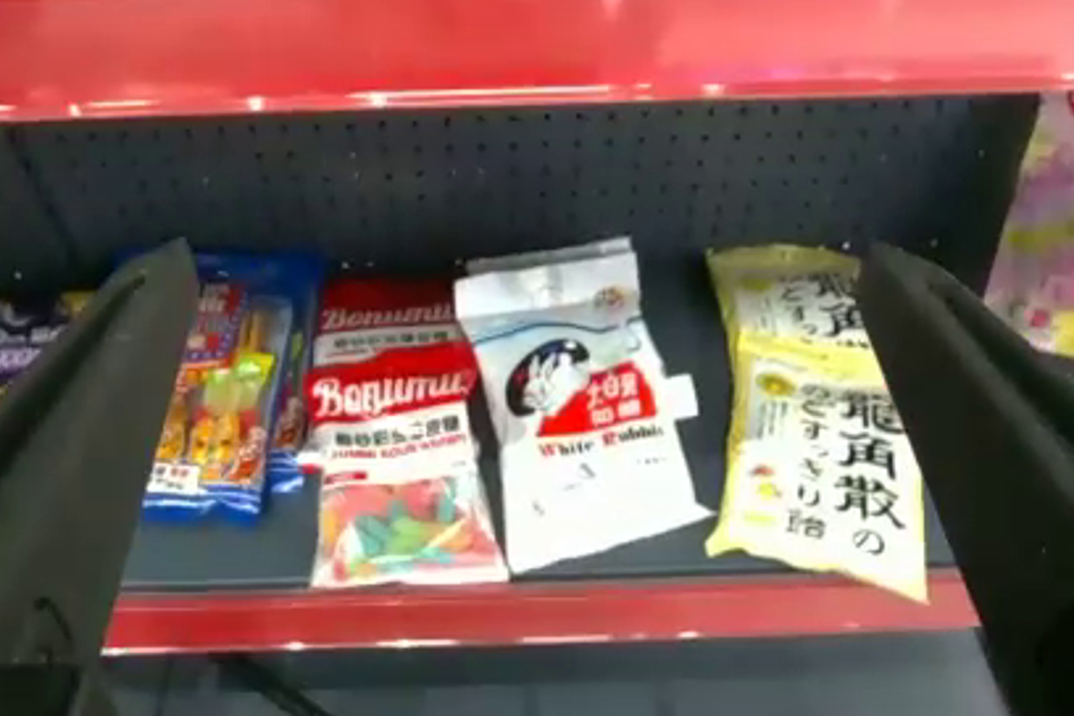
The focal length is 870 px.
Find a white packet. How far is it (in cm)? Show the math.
Location: (580, 393)
Edges: (554, 265), (612, 545)
Size in the image = √((612 − 554)² + (545 − 265)²) = 286 px
True size ≈ 20.6 cm
Distance = focal length × true size ÷ size in the image = 870 × 20.6 ÷ 286 = 62.7 cm
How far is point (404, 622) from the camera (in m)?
0.563
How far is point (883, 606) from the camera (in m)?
0.561
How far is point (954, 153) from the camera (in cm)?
67.5
